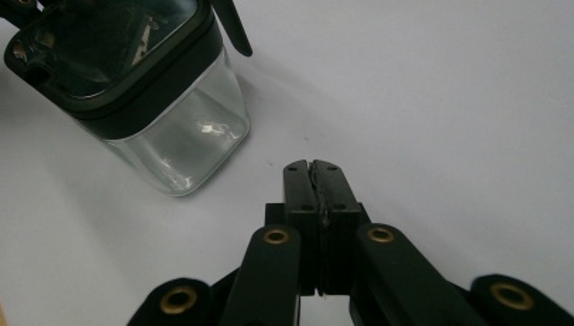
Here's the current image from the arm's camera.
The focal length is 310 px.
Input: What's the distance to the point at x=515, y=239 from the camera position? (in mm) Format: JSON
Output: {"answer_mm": 149}
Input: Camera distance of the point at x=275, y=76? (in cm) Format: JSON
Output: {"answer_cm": 22.0}
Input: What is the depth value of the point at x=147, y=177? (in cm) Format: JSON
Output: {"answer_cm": 16.4}
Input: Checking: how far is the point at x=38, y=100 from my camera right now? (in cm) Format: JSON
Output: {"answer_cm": 23.7}
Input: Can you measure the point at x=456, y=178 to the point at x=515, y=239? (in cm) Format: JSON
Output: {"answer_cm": 3.9}
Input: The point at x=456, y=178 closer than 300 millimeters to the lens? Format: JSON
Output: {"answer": true}
